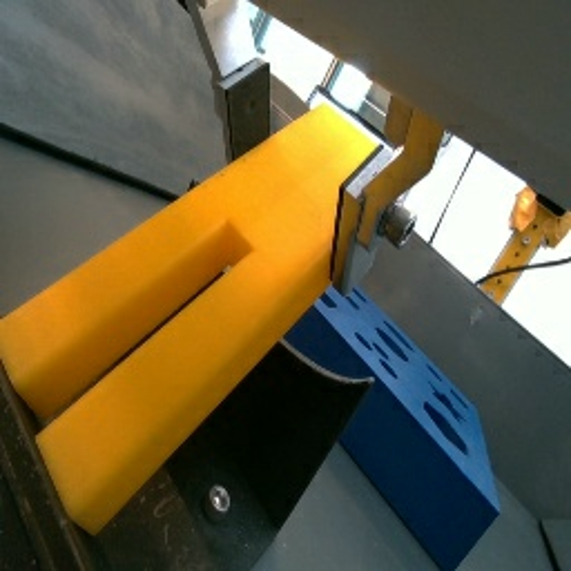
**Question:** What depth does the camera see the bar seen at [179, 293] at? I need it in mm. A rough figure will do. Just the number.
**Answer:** 120

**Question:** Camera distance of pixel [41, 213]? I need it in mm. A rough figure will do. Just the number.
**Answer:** 223

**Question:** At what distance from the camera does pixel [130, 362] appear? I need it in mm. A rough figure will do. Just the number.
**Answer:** 101

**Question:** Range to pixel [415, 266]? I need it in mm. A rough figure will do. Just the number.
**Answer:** 551

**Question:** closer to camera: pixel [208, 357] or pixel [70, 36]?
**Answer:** pixel [208, 357]

